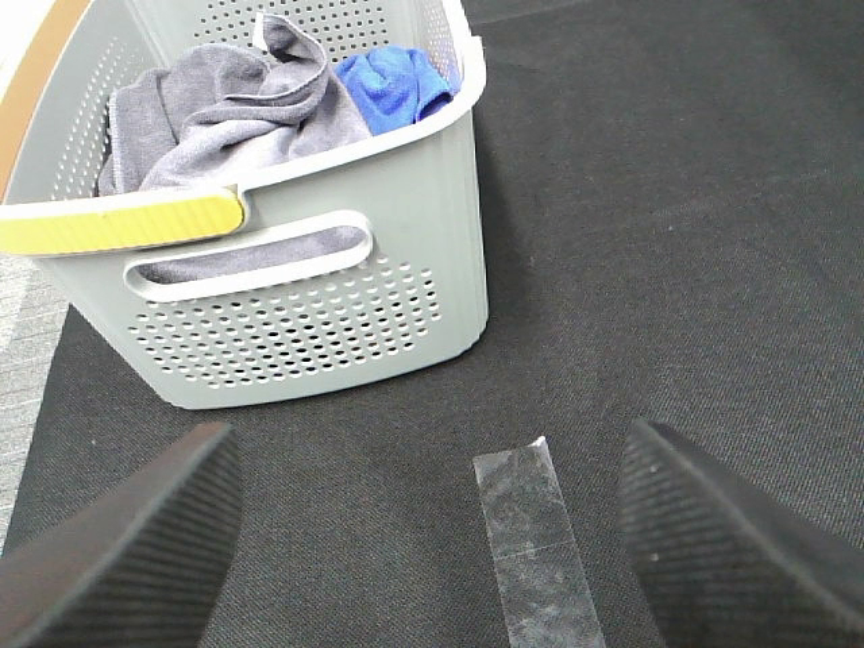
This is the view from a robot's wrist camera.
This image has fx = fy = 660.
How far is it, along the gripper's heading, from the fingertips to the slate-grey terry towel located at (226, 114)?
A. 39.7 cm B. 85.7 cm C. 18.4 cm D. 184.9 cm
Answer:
A
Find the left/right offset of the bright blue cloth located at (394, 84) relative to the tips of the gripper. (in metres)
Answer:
0.020 m left.
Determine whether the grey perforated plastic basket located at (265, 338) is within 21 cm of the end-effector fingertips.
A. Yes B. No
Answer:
B
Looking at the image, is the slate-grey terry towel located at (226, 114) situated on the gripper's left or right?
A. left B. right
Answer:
A
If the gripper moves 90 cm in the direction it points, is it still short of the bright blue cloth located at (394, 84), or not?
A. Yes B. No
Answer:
B
